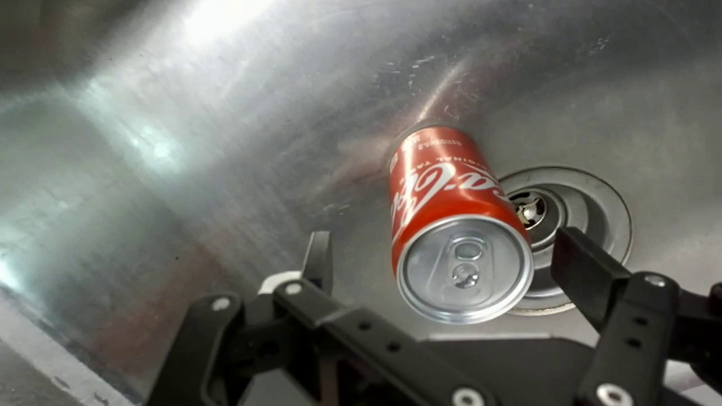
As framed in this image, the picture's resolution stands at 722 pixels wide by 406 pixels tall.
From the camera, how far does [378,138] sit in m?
0.248

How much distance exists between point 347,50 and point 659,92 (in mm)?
175

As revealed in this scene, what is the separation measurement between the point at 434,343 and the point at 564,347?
0.030 meters

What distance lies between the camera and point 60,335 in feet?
0.533

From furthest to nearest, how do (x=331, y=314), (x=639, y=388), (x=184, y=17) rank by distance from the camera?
1. (x=184, y=17)
2. (x=331, y=314)
3. (x=639, y=388)

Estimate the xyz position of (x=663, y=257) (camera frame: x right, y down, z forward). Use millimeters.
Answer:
(196, 35, 271)

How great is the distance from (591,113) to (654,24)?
0.167 ft

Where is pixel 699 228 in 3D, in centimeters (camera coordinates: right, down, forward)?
(21.2, 1.5, 26.2)

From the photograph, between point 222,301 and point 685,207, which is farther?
point 685,207

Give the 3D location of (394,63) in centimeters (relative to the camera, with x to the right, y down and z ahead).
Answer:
(1.7, -7.8, 23.0)

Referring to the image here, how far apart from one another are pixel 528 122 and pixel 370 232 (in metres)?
0.117

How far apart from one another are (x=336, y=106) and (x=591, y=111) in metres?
0.146

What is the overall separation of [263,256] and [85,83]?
0.139 m

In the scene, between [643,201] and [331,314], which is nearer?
[331,314]

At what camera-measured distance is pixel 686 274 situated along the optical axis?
274mm

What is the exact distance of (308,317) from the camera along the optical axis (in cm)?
10.1

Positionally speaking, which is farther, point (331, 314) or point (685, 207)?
point (685, 207)

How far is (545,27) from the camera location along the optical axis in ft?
0.713

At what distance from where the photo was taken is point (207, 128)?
9.62 inches

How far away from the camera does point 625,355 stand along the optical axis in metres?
0.082

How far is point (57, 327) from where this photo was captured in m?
0.164

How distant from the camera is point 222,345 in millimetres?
94

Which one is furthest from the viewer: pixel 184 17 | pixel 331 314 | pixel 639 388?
pixel 184 17
